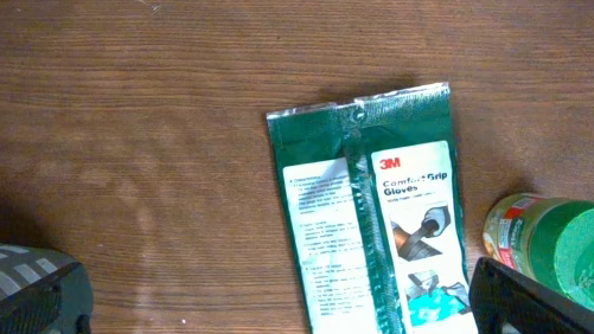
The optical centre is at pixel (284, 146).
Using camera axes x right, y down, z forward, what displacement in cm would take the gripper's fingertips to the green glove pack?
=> (6.5, -3.0, 20.4)
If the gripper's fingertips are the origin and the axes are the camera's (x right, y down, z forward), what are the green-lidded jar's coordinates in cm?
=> (17.8, 2.5, 13.2)
